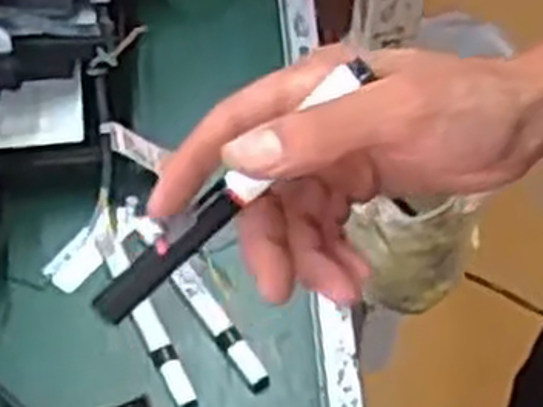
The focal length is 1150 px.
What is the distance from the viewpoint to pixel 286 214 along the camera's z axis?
1.494 feet

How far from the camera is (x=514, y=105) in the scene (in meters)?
0.432

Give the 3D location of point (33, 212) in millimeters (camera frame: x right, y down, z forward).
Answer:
(-167, 7, 814)

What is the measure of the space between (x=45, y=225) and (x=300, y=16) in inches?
10.30

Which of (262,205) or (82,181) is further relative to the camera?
(82,181)

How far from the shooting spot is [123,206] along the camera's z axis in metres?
0.826

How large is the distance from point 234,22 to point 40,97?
187 mm

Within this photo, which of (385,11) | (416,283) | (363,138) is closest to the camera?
(363,138)

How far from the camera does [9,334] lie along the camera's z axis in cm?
77.2

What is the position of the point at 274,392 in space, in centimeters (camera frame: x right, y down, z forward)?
(0.2, 12.4, 75.2)

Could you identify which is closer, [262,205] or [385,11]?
[262,205]

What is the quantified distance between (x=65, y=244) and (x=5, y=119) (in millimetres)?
99

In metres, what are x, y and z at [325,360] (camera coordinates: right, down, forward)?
(0.036, 0.104, 0.759)

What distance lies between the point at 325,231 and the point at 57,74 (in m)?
0.388

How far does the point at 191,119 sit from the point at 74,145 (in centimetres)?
13.8

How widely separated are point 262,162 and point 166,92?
513 millimetres

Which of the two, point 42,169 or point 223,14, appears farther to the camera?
point 223,14

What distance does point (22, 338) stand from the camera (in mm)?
769

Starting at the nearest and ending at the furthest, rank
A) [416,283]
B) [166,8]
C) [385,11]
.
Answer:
[385,11] → [416,283] → [166,8]

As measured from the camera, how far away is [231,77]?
94.6 centimetres

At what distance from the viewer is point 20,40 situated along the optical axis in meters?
0.777

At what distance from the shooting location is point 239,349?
0.758 meters

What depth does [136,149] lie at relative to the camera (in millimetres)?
814
